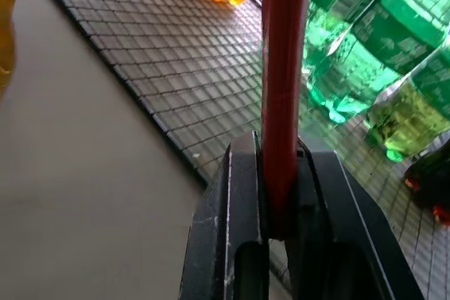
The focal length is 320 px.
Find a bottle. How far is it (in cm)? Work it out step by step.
Location: (406, 23)
Opposite edges: (373, 2), (426, 56)
Span in the image = √((426 − 373)² + (56 − 2)²) = 76 px
Actual span ≈ 5.8 cm
Distance = focal length × actual span / span in the image = 320 × 5.8 / 76 = 24.4 cm
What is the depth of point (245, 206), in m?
0.062
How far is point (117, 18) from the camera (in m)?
0.214
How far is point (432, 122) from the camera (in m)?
0.262
